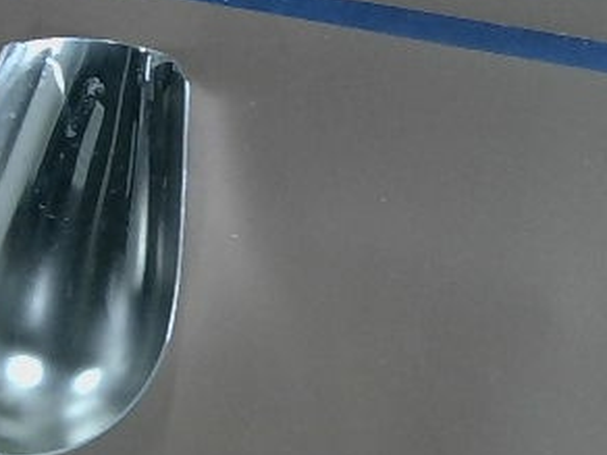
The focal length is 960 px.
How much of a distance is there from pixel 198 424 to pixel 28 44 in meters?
0.150

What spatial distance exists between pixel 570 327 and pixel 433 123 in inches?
3.30

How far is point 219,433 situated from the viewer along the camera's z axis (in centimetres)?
34.7

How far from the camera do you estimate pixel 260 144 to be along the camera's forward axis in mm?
345

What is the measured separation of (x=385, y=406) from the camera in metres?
0.339

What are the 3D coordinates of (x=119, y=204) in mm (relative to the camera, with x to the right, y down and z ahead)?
(-64, -8, 335)

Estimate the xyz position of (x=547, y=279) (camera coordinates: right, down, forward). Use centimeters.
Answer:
(8.3, 1.8, 33.2)

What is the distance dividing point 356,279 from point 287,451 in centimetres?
6.6

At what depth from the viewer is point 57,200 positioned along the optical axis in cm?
33.4

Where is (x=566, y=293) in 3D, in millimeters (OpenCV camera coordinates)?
(89, 23, 331)

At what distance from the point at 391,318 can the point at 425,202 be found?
1.67 inches

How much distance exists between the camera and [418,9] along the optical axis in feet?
1.110

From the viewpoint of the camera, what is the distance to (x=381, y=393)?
1.113 ft

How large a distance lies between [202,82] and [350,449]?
0.142 meters

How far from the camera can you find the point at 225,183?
0.347 metres

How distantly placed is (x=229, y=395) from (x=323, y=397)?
0.034m

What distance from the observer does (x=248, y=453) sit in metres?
0.345

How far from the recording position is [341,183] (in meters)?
0.341
